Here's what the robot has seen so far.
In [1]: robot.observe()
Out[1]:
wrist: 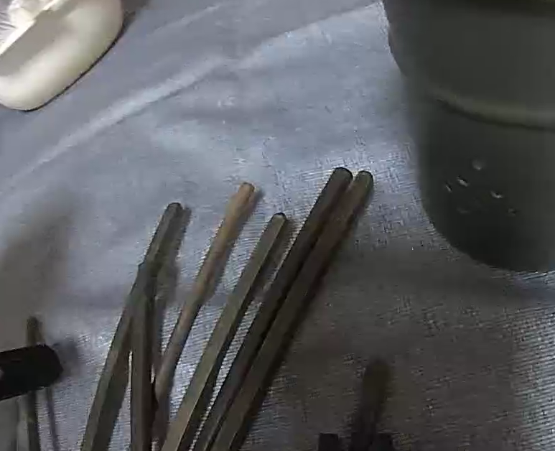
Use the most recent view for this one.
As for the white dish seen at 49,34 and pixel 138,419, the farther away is the white dish seen at 49,34.
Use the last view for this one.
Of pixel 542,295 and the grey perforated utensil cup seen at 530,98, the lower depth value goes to the grey perforated utensil cup seen at 530,98.
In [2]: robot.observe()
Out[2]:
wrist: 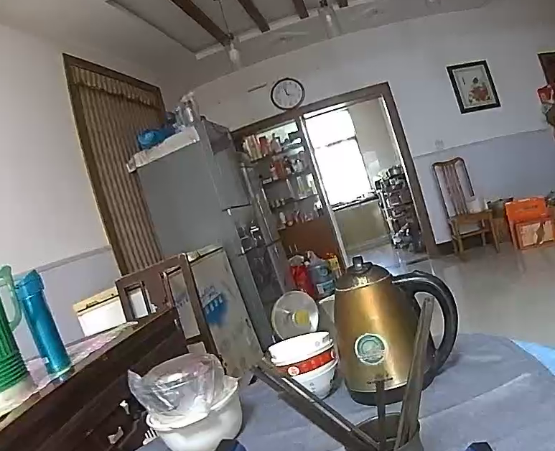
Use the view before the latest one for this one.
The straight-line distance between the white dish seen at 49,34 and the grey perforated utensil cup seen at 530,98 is 15.1 in.
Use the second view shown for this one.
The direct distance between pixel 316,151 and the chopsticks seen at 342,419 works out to 188.7 in.
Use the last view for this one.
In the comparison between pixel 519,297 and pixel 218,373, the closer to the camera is pixel 218,373.
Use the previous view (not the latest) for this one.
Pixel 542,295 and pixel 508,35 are 3.6 in apart.
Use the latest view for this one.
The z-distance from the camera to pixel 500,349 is 27.4 in.
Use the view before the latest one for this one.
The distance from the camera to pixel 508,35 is 2.6 in.
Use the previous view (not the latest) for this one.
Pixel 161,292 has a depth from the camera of 7.2 in.
